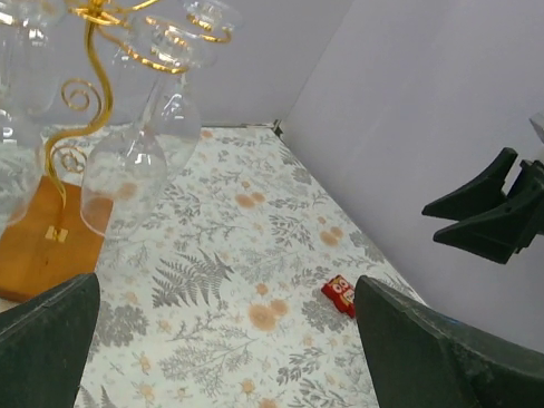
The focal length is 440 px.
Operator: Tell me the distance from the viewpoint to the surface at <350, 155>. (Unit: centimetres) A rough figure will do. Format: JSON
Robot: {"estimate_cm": 103}
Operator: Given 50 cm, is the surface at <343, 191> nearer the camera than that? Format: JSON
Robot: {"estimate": false}
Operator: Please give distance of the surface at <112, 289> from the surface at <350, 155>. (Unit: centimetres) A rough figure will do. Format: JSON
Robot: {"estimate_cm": 66}
